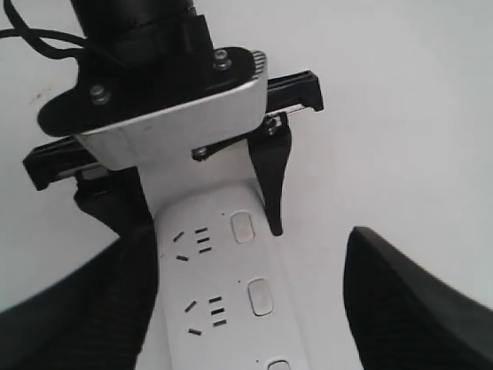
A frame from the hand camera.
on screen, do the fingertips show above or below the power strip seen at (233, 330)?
above
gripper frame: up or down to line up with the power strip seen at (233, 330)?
down
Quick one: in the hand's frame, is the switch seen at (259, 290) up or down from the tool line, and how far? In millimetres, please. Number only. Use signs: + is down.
86
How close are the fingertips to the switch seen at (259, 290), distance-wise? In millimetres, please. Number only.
138
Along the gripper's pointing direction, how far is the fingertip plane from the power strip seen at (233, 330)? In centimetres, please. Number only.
9.4
